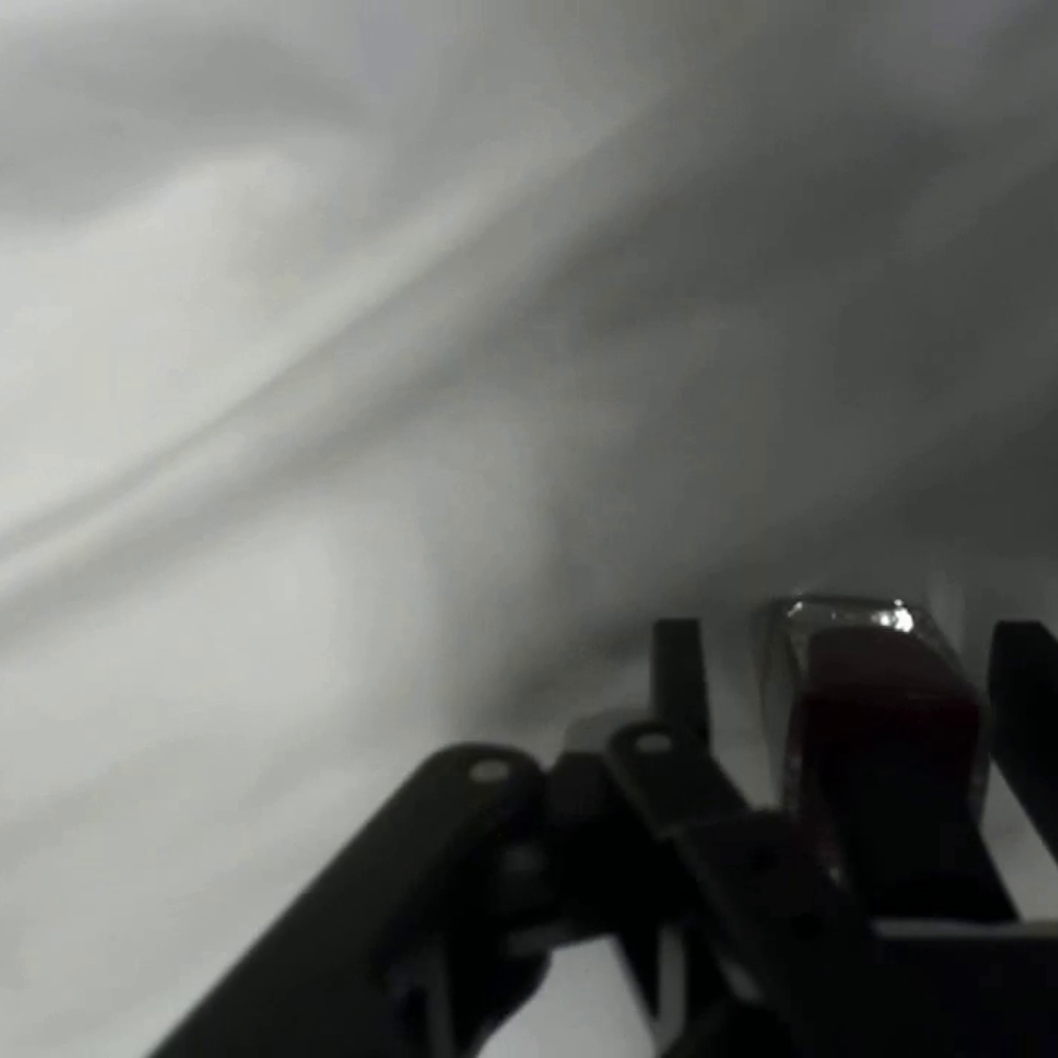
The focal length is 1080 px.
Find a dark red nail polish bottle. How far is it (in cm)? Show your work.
Position in the image: (892, 698)
Opposite edges: (781, 776), (983, 746)
Size in pixels = √((983 - 781)² + (776 - 746)²) = 204 px
Real size ≈ 2.6 cm
Depth = focal length × real size / size in pixels = 1080 × 2.6 / 204 = 13.8 cm
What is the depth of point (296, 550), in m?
0.18
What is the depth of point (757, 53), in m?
0.16
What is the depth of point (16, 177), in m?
0.17
